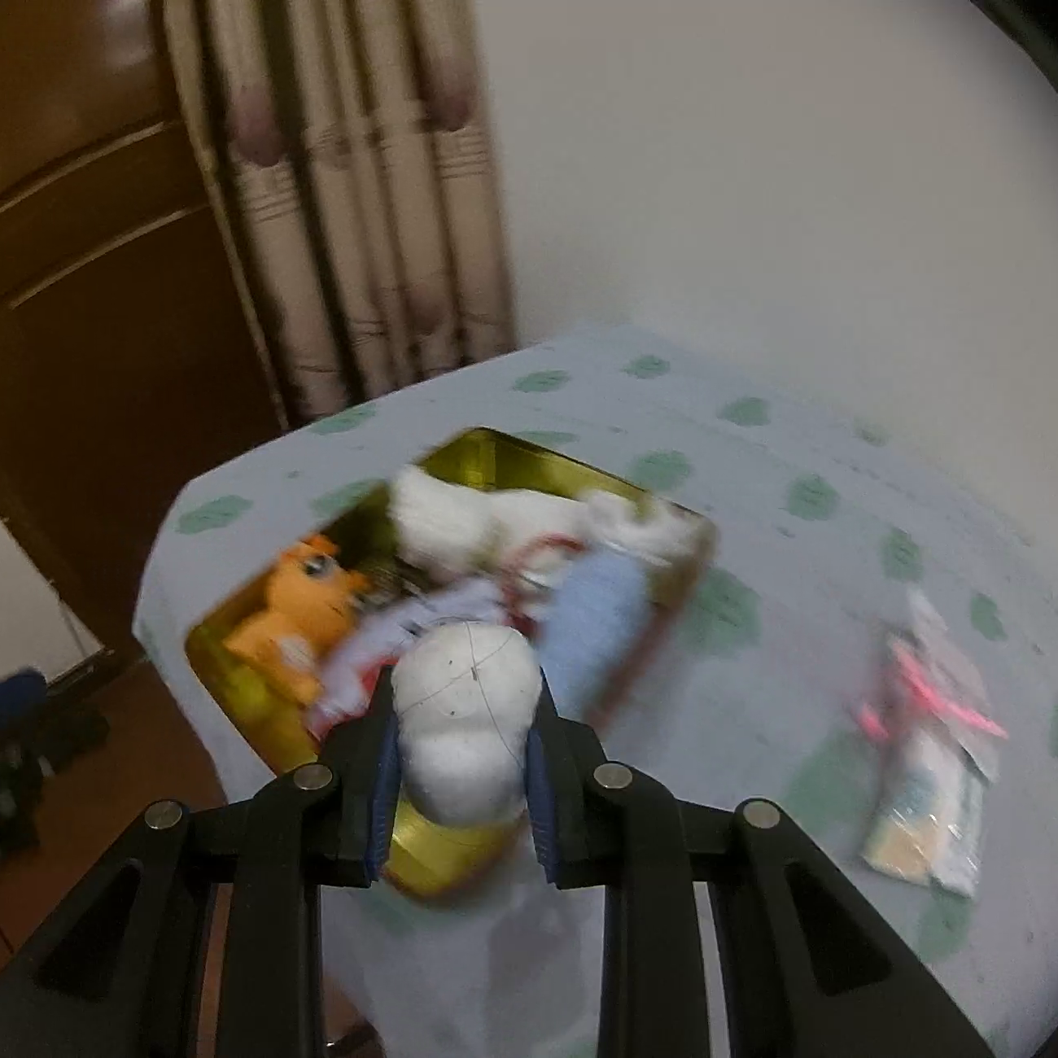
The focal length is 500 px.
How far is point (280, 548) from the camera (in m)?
0.358
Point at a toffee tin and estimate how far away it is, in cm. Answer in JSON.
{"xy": [454, 854], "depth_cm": 19.8}
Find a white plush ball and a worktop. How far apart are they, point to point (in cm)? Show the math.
White plush ball: pixel (468, 715), depth ≈ 9.6 cm
Worktop: pixel (789, 521), depth ≈ 34.5 cm
Offset in the image plane ≈ 26.6 cm
Depth offset = 34.5 - 9.6 = 24.9 cm
Total distance = √(offset in the image plane² + depth offset²) = √(26.6² + 24.9²) = 36.4 cm
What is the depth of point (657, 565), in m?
0.245
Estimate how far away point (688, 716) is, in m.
0.246
